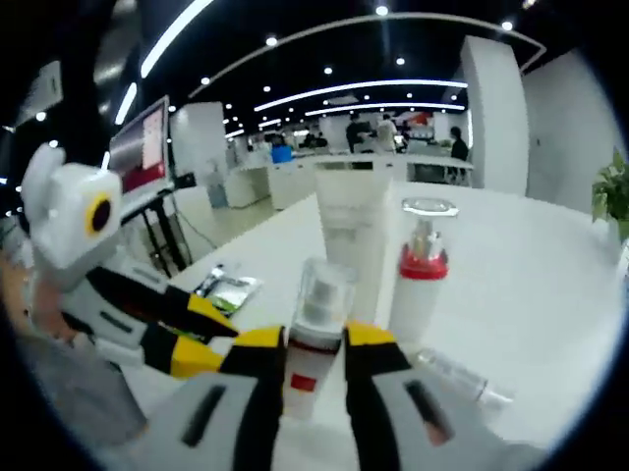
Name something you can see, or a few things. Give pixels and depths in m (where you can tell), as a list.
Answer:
- small clear bottle (458, 375)
- white tube (352, 230): 0.149 m
- red-collared pump bottle (421, 274): 0.124 m

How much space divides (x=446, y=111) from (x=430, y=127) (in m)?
0.68

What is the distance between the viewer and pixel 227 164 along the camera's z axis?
3976mm

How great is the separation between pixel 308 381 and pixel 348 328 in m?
0.04

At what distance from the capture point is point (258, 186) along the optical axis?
3.63 m

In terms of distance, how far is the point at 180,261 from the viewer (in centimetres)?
61.8

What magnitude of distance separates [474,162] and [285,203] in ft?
9.25

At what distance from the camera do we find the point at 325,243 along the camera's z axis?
0.547 ft

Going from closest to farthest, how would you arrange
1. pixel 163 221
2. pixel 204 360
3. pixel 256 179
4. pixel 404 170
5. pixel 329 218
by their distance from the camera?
pixel 204 360
pixel 329 218
pixel 163 221
pixel 404 170
pixel 256 179

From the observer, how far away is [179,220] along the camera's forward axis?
63.61 inches

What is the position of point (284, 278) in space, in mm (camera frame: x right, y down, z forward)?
(-53, 76, 347)

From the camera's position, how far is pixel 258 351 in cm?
7.4

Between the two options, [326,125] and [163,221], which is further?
[326,125]

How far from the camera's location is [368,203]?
13.7 centimetres

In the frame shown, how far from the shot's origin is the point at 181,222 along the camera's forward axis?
5.390ft

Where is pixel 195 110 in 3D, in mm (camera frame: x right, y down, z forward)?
(-2459, -2540, 3123)

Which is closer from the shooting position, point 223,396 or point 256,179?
point 223,396

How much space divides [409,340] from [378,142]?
4.18 metres
